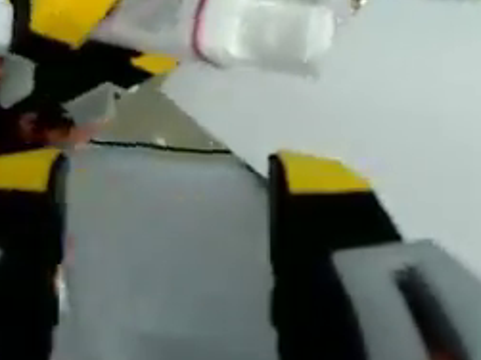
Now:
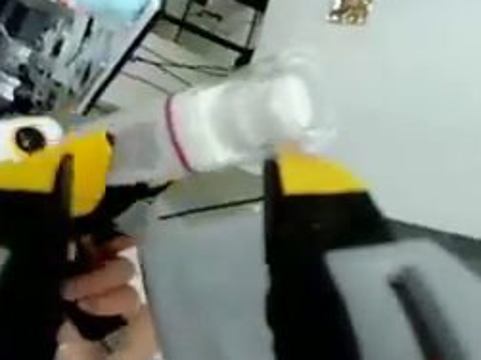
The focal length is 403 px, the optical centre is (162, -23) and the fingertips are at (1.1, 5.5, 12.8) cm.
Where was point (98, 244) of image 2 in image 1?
[39, 129]
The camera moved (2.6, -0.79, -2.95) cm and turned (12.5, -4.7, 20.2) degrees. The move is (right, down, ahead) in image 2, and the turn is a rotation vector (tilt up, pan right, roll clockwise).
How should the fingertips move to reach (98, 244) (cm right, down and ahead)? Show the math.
In image 1: (39, 129)
Lens distortion: too large to triangulate
Depth ≈ 19.7 cm
Right of the camera ≈ -3.8 cm
Down from the camera ≈ 15.7 cm
Offset = (right, down, depth) - fingertips = (-3.8, 15.7, 19.7) - (1.1, 5.5, 12.8) = (-4.9, 10.2, 6.9) cm
Between the fingers? no
